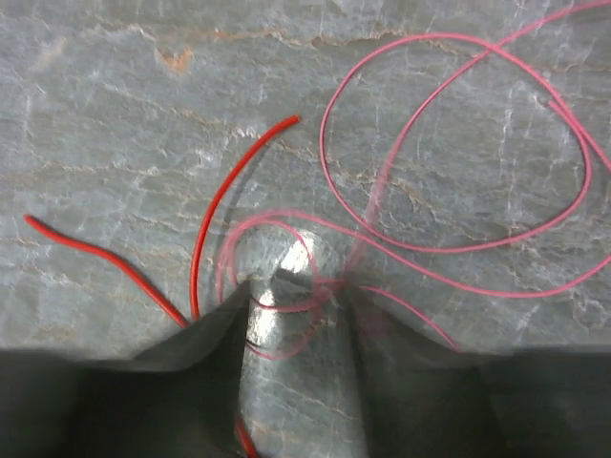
1. Distance of pixel (345, 113) from the lens?
(A) 229mm
(B) 77mm
(C) 111mm
(D) 159mm
(D) 159mm
2. Distance of pixel (227, 415) from the lens?
(A) 40mm
(B) 19mm
(C) 84mm
(C) 84mm
3. Distance of pixel (318, 90) from the lens?
(A) 113mm
(B) 163mm
(B) 163mm
